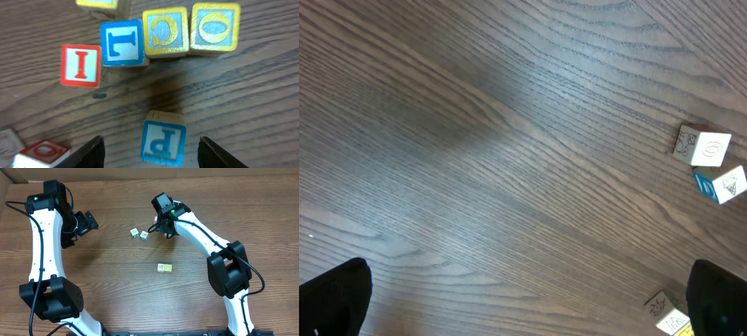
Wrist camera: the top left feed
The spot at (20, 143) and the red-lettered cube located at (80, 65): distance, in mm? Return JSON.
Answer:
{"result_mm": 111}
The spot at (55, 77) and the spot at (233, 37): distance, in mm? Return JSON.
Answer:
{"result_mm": 151}
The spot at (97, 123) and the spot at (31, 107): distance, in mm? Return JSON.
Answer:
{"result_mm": 67}
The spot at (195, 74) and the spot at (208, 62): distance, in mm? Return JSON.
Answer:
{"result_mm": 15}
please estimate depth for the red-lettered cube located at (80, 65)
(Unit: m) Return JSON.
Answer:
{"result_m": 0.118}
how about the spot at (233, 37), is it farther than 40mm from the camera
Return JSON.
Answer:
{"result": true}
